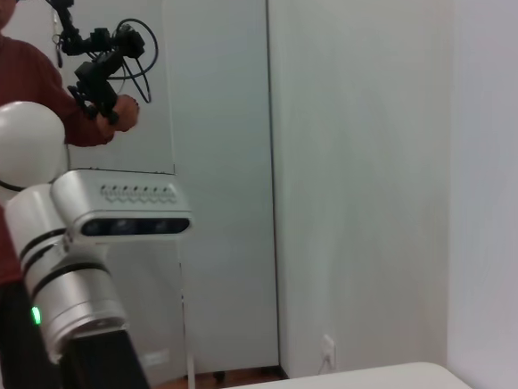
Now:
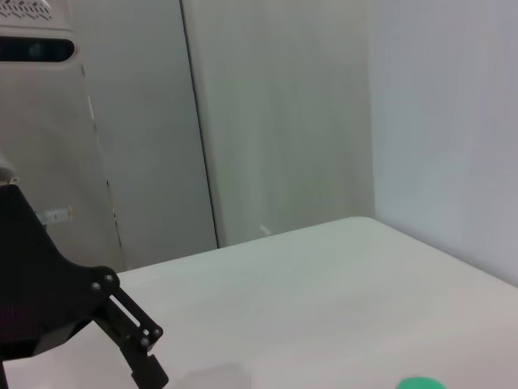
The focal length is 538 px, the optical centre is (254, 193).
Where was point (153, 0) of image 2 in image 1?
[244, 106]
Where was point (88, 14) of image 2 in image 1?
[185, 115]
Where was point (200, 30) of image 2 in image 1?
[284, 136]
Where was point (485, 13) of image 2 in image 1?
out of view
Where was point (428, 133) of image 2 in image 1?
[503, 291]
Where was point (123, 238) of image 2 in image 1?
[188, 325]
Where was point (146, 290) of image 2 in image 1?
out of view
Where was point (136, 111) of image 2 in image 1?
[216, 203]
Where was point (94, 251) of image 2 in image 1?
[160, 334]
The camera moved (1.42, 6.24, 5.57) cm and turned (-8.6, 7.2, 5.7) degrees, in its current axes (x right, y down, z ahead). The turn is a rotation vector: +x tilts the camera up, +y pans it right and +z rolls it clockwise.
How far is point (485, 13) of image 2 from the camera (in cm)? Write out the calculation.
Same point in image 1: out of view, so can't triangulate
Estimated depth ≈ 54.5 cm
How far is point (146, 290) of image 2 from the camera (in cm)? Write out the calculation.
Same point in image 1: out of view, so can't triangulate
Estimated depth ≈ 64.4 cm
